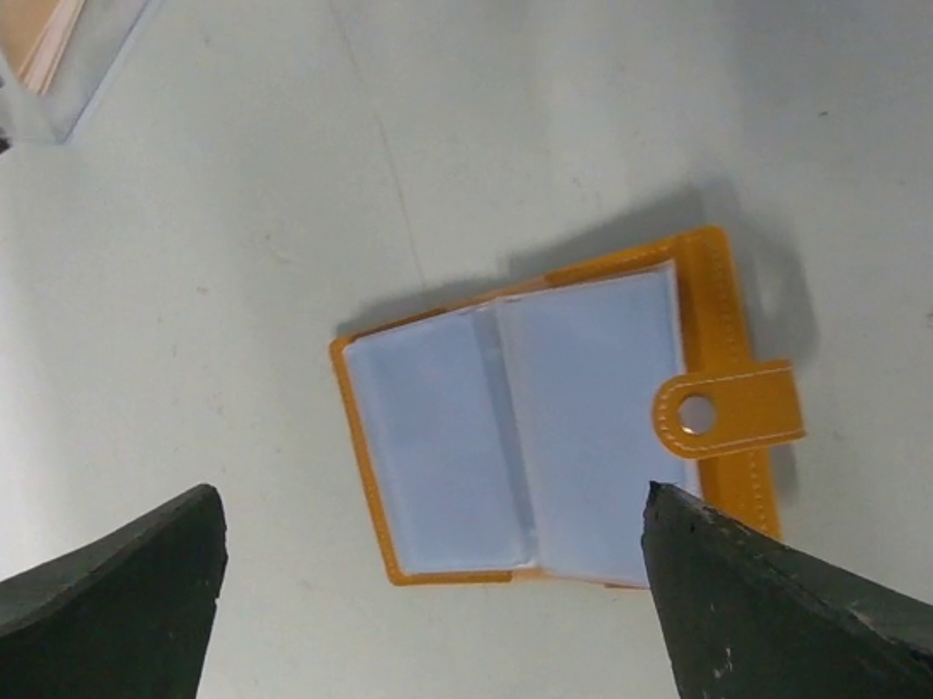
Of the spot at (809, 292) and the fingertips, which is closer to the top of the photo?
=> The spot at (809, 292)
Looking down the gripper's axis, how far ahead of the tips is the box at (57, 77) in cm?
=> Roughly 28.5 cm
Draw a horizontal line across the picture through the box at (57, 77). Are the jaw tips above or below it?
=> Below
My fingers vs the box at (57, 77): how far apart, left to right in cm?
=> 19.3 cm left
